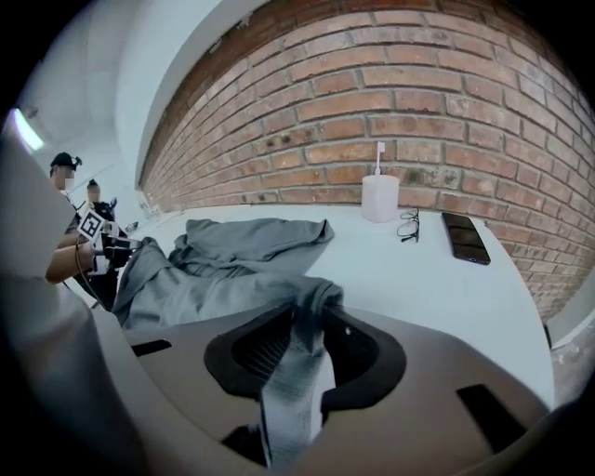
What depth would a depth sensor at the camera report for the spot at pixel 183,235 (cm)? 36.1 centimetres
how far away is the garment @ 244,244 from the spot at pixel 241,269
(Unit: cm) 6.5 centimetres
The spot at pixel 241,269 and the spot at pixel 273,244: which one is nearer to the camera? The spot at pixel 241,269
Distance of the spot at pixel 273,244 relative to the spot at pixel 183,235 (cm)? 34.2 centimetres
